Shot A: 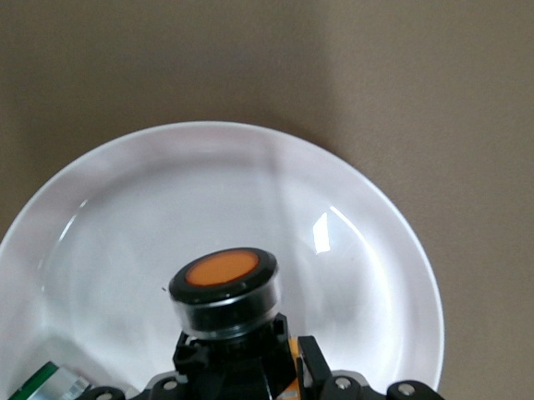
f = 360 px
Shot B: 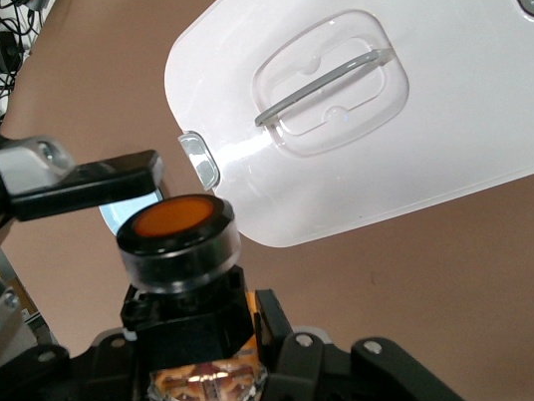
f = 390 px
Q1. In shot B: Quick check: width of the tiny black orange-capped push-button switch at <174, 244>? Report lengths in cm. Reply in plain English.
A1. The tiny black orange-capped push-button switch at <174, 244> is roughly 3.6 centimeters across.

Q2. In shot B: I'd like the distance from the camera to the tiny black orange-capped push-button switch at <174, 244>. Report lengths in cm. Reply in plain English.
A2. From the lens, the tiny black orange-capped push-button switch at <174, 244> is about 10.5 centimeters away.

